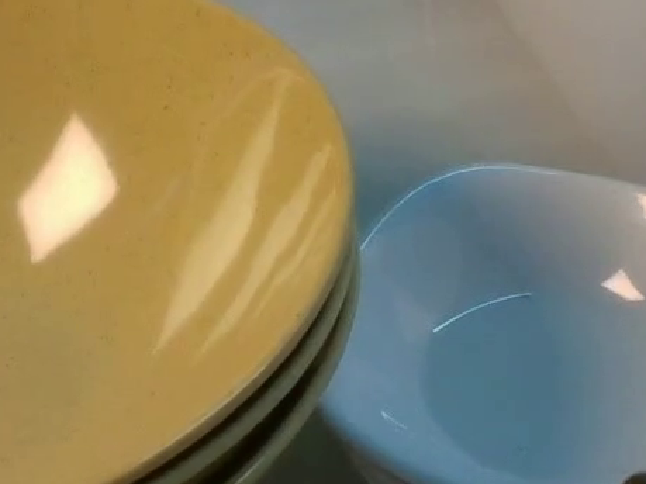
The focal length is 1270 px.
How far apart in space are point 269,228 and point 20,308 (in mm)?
94

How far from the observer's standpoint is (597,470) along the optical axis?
14.27 inches

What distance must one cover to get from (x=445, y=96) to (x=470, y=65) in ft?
0.094

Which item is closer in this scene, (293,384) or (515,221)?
(293,384)

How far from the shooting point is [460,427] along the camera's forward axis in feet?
1.224

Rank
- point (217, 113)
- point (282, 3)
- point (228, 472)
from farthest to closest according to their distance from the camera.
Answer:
point (282, 3) → point (217, 113) → point (228, 472)

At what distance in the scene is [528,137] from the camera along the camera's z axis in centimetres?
52.6

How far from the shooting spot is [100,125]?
0.406 metres

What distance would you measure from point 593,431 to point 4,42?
22.0 centimetres

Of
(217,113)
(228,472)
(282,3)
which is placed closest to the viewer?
(228,472)

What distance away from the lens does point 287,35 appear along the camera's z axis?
0.598 metres

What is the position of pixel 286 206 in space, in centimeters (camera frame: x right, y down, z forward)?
(-1.0, -1.0, 35.4)

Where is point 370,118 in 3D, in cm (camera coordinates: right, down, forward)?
(2.0, -5.2, 54.2)

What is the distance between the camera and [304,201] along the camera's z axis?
343 millimetres

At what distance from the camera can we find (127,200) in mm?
401

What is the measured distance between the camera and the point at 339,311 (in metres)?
0.316

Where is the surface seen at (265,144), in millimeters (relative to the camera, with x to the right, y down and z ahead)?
(-17, -29, 369)

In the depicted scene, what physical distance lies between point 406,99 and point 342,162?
23.7 cm

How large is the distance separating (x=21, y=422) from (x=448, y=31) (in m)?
0.310

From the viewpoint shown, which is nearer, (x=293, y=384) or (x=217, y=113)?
(x=293, y=384)

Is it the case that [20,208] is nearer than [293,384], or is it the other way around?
[293,384]

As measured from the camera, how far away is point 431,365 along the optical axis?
391mm

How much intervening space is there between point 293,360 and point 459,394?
10.6 cm
